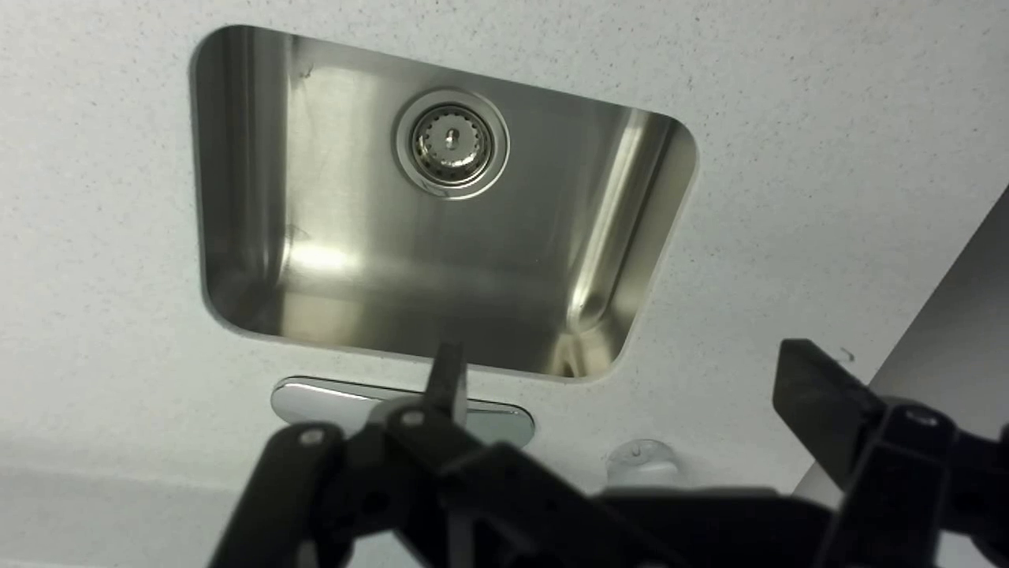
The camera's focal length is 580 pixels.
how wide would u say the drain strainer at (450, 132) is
116 mm.
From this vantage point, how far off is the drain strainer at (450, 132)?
604 mm.
